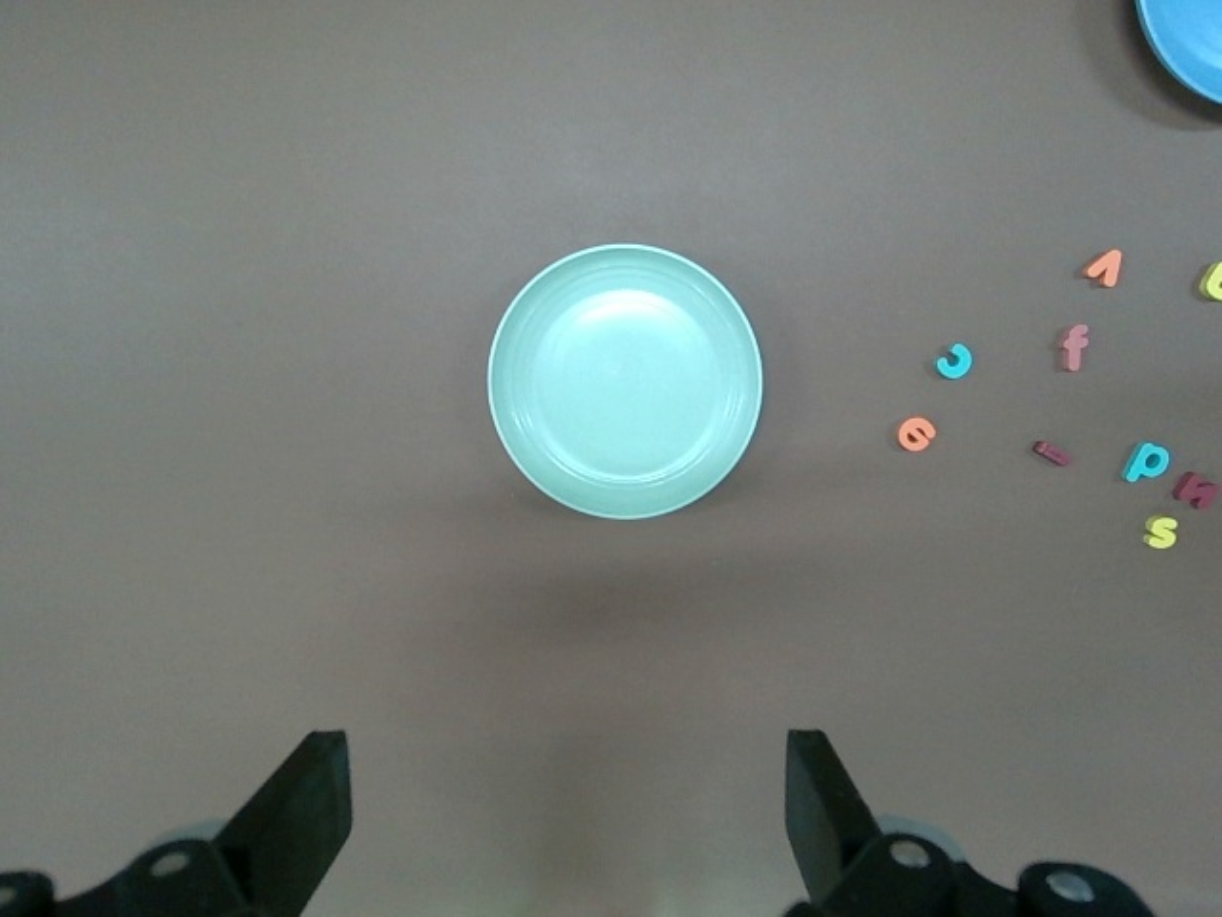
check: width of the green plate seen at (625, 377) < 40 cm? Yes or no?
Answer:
yes
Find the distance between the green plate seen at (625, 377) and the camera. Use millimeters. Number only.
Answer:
550
